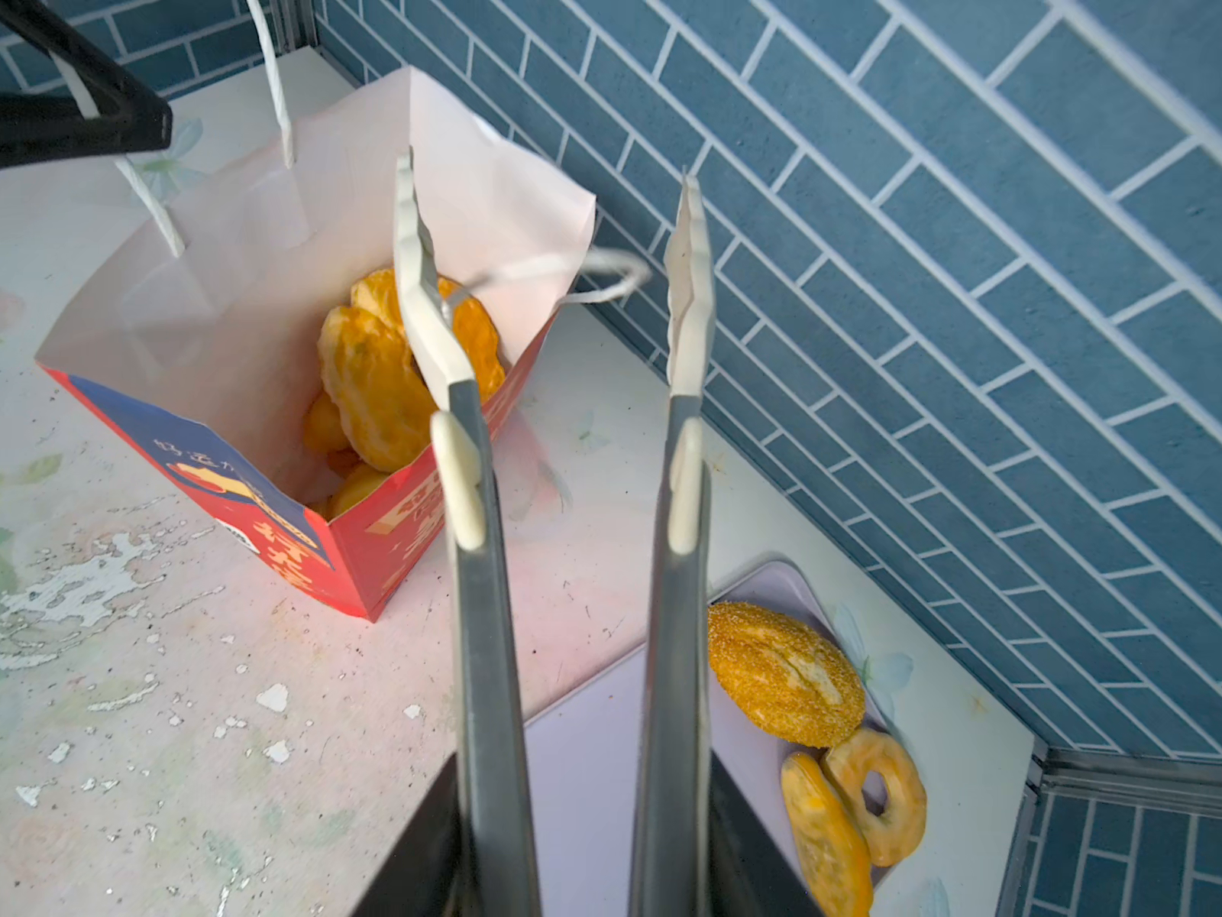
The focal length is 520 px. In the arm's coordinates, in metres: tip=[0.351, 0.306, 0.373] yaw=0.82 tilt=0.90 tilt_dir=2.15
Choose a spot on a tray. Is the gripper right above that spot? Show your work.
Tray: pixel (584, 733)
Spot straight below the gripper: (568, 776)
Error right in the image ~ 0.121 m
Error up in the image ~ -0.006 m (measured parallel to the ground, though from here the point appears above the landing spot)
Image right, in the arm's axes = (cos(yaw), sin(yaw)) = (cos(0.82), sin(0.82)) = (0.682, 0.731)
Image up, in the arm's axes = (-sin(yaw), cos(yaw)) = (-0.731, 0.682)
Move = error right * image right + error up * image up = 0.121 * (0.682, 0.731) + (-0.006) * (-0.731, 0.682) = (0.087, 0.084) m
New position = tip + move = (0.351, 0.306) + (0.087, 0.084) = (0.438, 0.390) m
Distance to move = sqrt(0.087**2 + 0.084**2) = 0.121 m
Lined up (within 0.02 m)? 0.121 >= 0.02, so no
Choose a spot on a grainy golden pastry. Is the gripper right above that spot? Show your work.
Grainy golden pastry: pixel (787, 676)
Spot straight below the gripper: (568, 776)
Error right in the image ~ 0.283 m
Error up in the image ~ 0.034 m
Image right, in the arm's axes = (cos(yaw), sin(yaw)) = (cos(0.82), sin(0.82)) = (0.682, 0.731)
Image up, in the arm's axes = (-sin(yaw), cos(yaw)) = (-0.731, 0.682)
Move = error right * image right + error up * image up = 0.283 * (0.682, 0.731) + 0.034 * (-0.731, 0.682) = (0.168, 0.230) m
New position = tip + move = (0.351, 0.306) + (0.168, 0.230) = (0.519, 0.536) m
Distance to move = sqrt(0.168**2 + 0.230**2) = 0.285 m
Lined up (within 0.02 m)? 0.285 >= 0.02, so no
